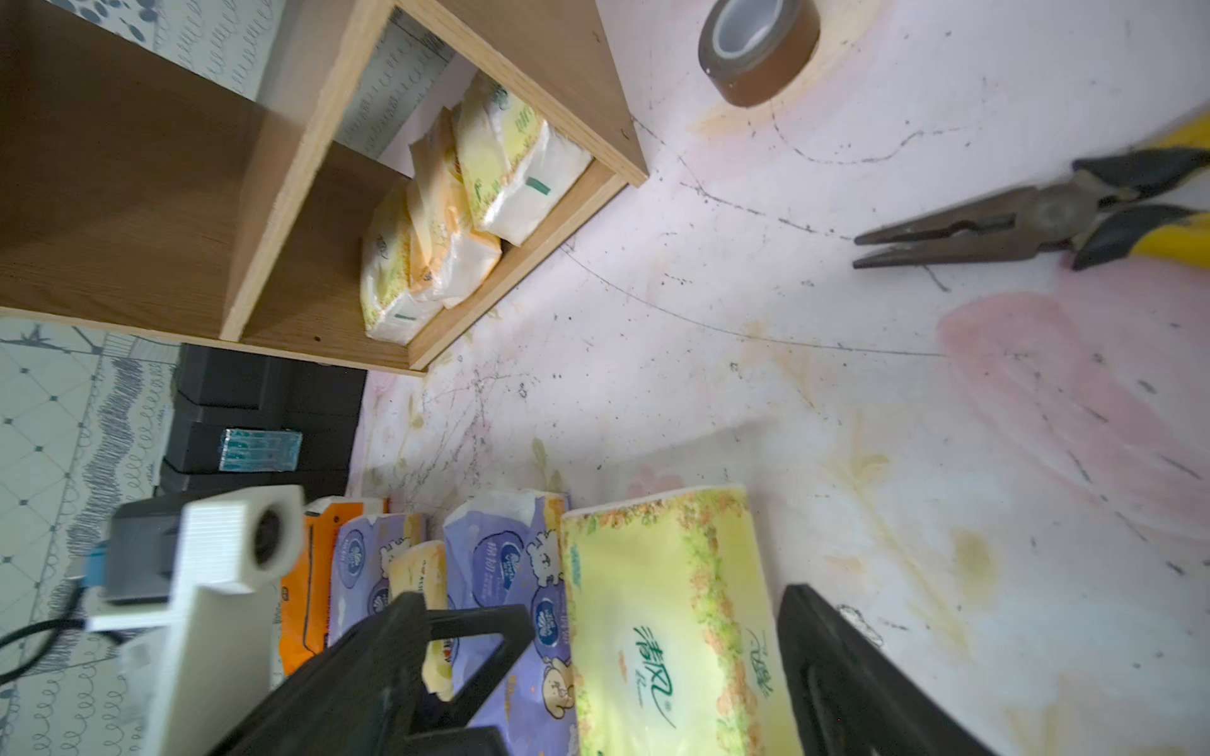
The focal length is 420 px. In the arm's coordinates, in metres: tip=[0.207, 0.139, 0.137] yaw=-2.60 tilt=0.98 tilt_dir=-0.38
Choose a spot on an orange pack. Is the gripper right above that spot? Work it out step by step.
Orange pack: pixel (308, 581)
Going straight down, the gripper lands at: (798, 551)
Error right in the image ~ -0.441 m
Error up in the image ~ -0.058 m
Image right, in the arm's axes = (cos(yaw), sin(yaw)) = (cos(-2.60), sin(-2.60)) = (-0.857, -0.516)
Image up, in the arm's axes = (-sin(yaw), cos(yaw)) = (0.516, -0.857)
Move = error right * image right + error up * image up = -0.441 * (-0.857, -0.516) + (-0.058) * (0.516, -0.857) = (0.348, 0.277) m
New position = tip + move = (0.207, 0.139) + (0.348, 0.277) = (0.555, 0.416) m
Distance to move = sqrt(0.348**2 + 0.277**2) = 0.445 m
Lined up (within 0.02 m)? 0.445 >= 0.02, so no
